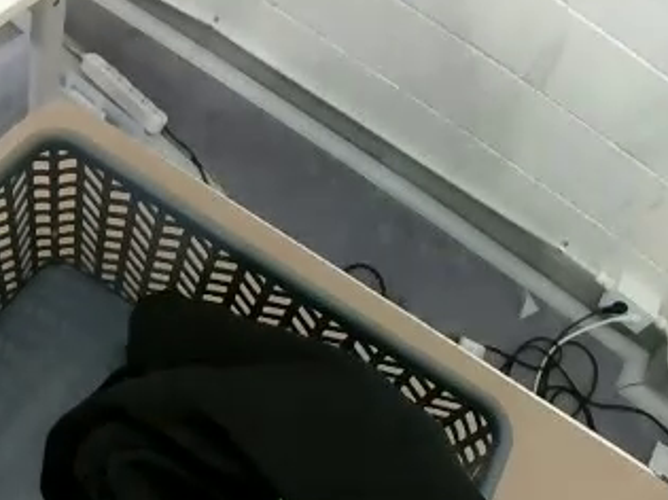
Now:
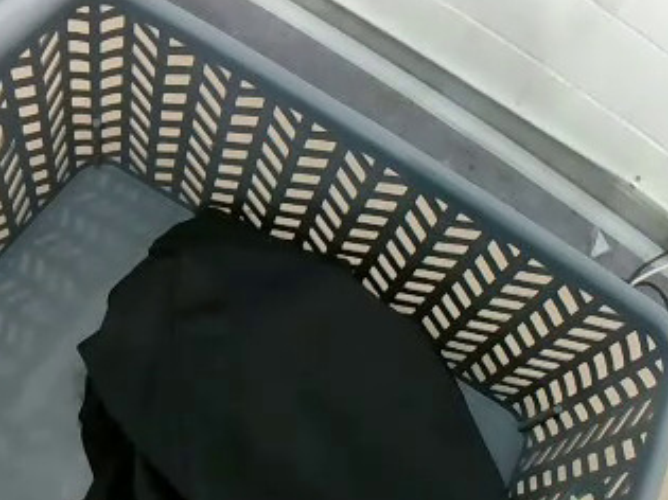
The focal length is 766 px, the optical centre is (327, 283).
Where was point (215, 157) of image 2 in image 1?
[148, 267]
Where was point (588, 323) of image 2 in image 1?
[435, 403]
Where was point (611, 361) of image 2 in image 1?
[456, 433]
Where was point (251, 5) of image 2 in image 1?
[203, 75]
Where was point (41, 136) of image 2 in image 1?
[11, 247]
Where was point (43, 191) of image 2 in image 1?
[11, 287]
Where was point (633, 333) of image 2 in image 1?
[470, 413]
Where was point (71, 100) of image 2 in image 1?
[34, 218]
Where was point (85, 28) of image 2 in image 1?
[47, 166]
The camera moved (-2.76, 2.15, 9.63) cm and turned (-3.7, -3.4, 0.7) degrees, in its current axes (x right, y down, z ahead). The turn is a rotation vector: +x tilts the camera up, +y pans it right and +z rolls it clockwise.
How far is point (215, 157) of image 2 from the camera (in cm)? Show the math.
In image 1: (148, 267)
Lens distortion: small
Without the rotation = (148, 267) rotated by (3.7, 3.4, -0.7) degrees = (194, 220)
Parallax in y = 220 − 157 = 63 px
Pixels from centre = 220 − 283 = -63 px
Depth = (focal length × move down − pixels from centre × move ahead) / parallax = (766 × 2.15 − (-63) × 9.63) / 63 = (1646.9 − (-606.69)) / 63 = 2253.59 / 63 = 35.8 cm
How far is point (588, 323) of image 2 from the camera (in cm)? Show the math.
In image 1: (435, 403)
Lens distortion: too large to triangulate
Estimated depth ≈ 31.5 cm
